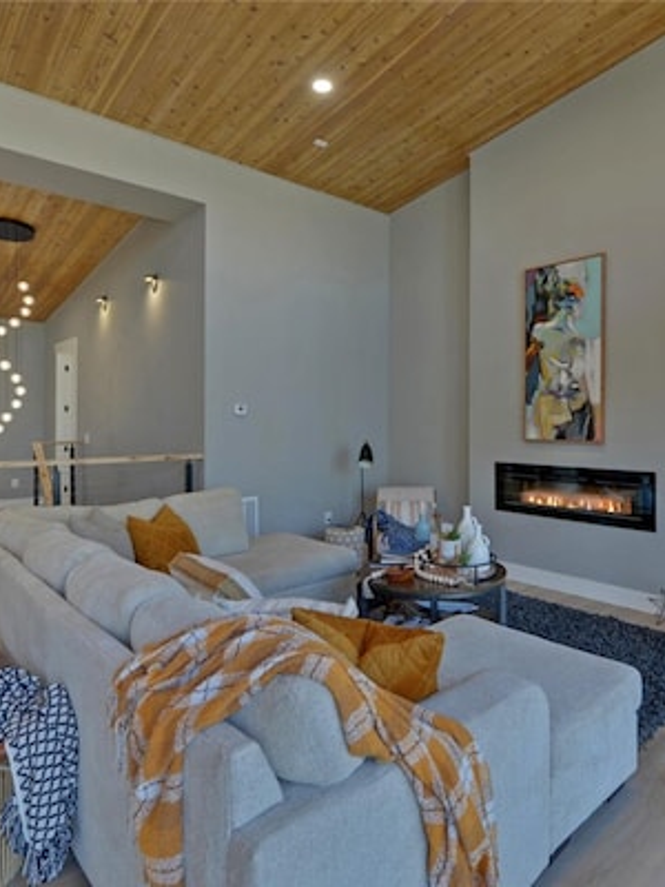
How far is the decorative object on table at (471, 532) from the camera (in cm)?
319.9
